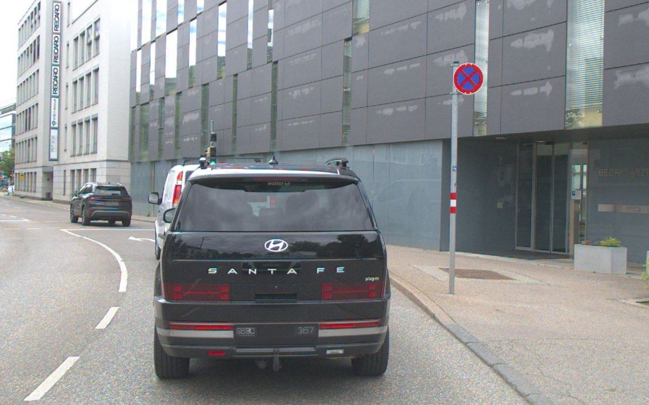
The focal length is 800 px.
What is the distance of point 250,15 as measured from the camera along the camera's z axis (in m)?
32.1

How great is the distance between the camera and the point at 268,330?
5624 millimetres

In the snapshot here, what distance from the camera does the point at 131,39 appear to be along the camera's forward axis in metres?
54.9

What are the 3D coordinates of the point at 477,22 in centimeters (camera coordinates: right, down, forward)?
(370, -416, 1935)

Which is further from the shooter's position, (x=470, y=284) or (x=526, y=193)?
(x=526, y=193)

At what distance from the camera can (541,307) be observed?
10.2 meters

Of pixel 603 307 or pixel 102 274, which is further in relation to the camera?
pixel 102 274

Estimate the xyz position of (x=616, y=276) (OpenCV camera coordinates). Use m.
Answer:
(5.35, 1.29, 14.78)

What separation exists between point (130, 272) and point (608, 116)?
375 inches

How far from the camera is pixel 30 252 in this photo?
1919 centimetres

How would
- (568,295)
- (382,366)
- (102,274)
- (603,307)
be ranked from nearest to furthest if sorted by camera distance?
1. (382,366)
2. (603,307)
3. (568,295)
4. (102,274)

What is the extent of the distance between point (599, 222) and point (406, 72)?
20.9 ft

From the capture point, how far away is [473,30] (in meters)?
19.3

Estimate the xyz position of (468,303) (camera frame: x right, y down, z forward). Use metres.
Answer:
(1.85, 1.23, 10.36)

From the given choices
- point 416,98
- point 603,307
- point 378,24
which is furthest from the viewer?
point 378,24

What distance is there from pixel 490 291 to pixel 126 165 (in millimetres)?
46434

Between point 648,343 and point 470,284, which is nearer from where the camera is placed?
point 648,343

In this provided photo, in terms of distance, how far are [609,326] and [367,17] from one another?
54.5 ft

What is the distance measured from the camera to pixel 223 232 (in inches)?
224

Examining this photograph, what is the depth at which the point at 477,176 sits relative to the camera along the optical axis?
69.3ft

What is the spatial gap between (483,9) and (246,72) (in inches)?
586

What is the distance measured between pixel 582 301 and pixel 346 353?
20.1ft

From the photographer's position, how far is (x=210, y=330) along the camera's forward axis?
18.7ft
